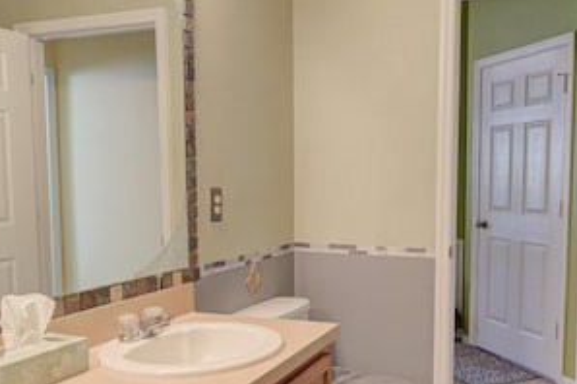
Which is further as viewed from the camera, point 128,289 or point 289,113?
point 289,113

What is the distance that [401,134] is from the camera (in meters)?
2.29

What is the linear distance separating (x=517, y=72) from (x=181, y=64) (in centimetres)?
232

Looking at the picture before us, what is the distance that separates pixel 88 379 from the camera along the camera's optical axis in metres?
1.24

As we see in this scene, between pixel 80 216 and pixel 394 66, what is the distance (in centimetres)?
139

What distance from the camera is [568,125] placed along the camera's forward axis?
2.83 meters

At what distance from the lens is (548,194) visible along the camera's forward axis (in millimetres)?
3002

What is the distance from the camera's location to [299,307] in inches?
86.3

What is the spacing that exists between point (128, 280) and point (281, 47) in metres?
1.23

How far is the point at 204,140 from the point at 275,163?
19.5 inches

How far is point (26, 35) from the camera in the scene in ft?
4.33

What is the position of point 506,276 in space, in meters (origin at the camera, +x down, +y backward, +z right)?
(0.54, -3.35, 1.41)

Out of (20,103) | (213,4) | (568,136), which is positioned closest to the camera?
(20,103)

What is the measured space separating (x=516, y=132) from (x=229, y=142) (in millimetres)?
2067

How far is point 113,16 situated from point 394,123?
46.8 inches

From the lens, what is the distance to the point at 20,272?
133cm

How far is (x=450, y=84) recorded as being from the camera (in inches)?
85.5

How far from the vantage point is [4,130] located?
1283 millimetres

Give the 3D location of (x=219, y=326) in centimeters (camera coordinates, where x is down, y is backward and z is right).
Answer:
(38, -161, -18)

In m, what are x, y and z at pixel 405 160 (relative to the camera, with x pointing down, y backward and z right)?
(-0.14, -2.28, 0.51)

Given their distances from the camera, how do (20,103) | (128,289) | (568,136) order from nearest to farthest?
1. (20,103)
2. (128,289)
3. (568,136)

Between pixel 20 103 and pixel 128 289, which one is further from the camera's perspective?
pixel 128 289

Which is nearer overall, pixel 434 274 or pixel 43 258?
pixel 43 258
